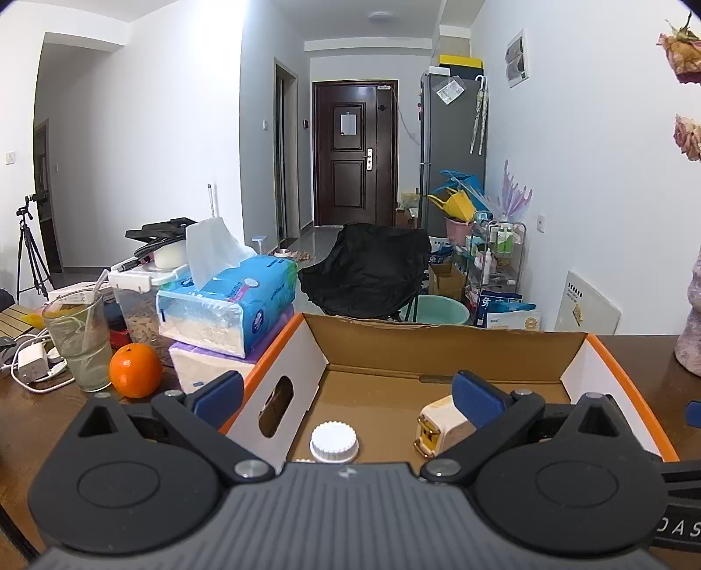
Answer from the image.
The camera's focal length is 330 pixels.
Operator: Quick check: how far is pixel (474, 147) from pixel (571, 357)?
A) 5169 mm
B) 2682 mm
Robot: B
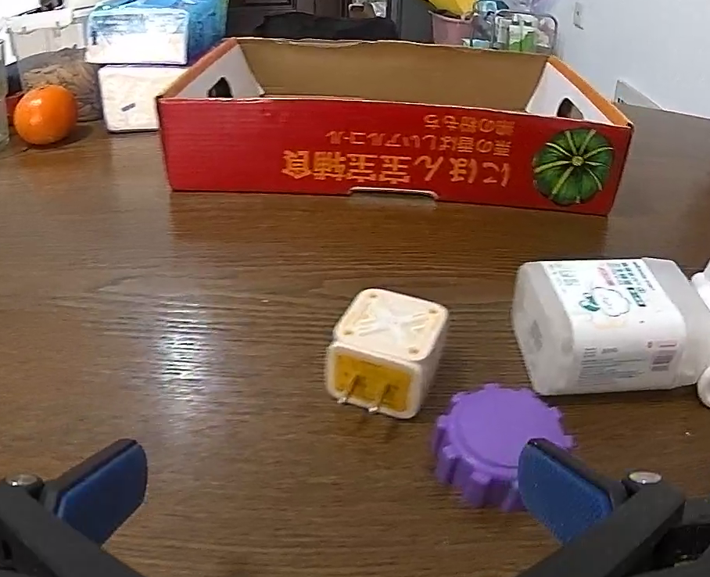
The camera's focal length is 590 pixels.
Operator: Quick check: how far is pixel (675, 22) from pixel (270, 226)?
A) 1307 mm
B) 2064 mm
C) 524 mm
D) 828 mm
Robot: A
